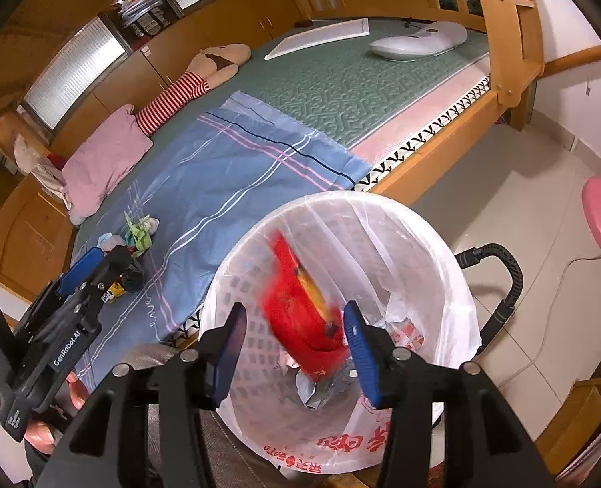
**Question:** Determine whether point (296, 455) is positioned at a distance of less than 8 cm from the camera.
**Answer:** No

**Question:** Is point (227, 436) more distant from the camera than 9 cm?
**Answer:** Yes

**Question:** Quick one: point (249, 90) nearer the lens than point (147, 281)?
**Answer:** No

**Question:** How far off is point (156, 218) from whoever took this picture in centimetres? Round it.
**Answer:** 51

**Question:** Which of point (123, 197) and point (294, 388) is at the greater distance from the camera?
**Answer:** point (123, 197)

